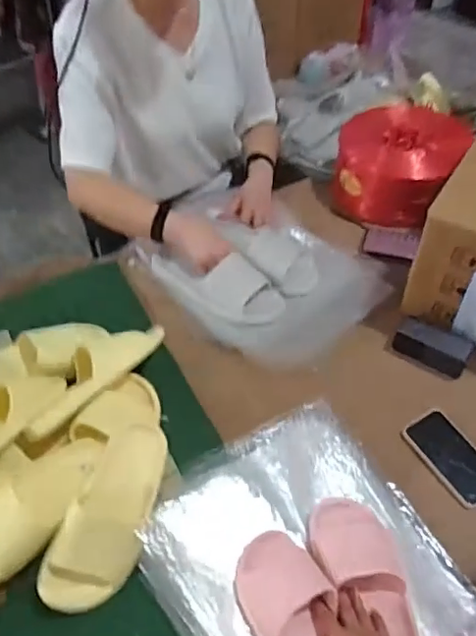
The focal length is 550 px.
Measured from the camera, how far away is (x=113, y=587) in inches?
26.99

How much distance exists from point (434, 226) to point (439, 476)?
37.7 centimetres

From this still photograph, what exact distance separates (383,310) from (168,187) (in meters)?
0.515

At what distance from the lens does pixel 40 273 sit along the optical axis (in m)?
1.180

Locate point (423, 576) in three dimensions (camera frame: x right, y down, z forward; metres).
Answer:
(0.242, 0.336, 0.667)

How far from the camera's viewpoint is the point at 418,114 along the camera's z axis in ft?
3.601

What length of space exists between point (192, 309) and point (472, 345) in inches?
18.53

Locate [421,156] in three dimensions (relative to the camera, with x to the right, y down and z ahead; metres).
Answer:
(0.362, -0.310, 1.112)

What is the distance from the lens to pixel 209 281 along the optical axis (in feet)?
3.210

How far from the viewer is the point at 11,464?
0.751m

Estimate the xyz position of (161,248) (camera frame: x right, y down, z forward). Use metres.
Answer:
(-0.141, -0.125, 1.088)

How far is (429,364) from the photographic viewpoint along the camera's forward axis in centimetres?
91.4

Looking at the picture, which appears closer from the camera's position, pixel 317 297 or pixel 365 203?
pixel 317 297

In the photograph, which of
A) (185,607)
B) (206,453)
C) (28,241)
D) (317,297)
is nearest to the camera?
(185,607)

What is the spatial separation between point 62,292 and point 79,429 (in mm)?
288

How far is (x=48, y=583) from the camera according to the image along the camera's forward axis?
2.198 feet

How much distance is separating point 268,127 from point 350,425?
0.679 metres

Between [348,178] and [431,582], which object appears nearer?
[431,582]

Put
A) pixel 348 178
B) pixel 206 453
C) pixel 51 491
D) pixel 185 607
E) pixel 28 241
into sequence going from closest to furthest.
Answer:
pixel 185 607
pixel 51 491
pixel 206 453
pixel 348 178
pixel 28 241

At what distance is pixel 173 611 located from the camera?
2.110ft

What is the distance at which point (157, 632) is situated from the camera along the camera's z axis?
647 millimetres

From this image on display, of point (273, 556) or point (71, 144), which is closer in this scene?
point (273, 556)
